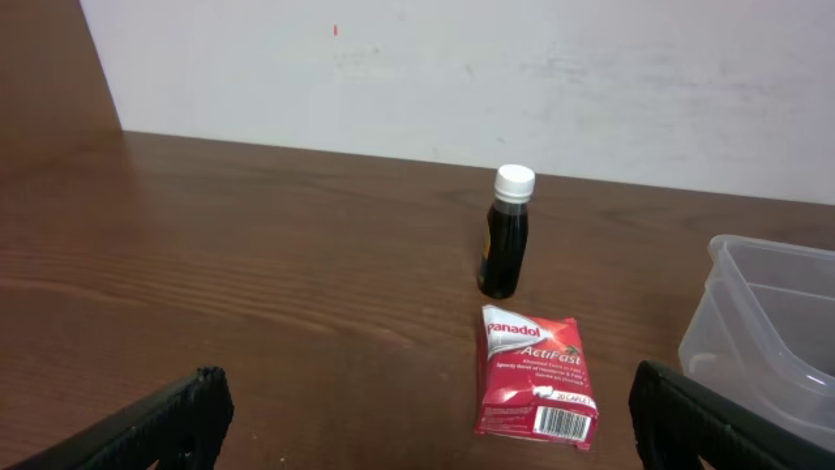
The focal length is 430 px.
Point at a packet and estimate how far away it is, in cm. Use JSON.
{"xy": [538, 406], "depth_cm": 24.9}
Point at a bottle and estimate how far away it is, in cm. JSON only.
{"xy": [502, 255], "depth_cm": 34.5}
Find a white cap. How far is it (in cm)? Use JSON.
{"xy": [514, 176], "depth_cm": 31.9}
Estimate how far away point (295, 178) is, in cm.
55.3
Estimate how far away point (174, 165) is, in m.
0.571
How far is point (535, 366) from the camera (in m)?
0.263
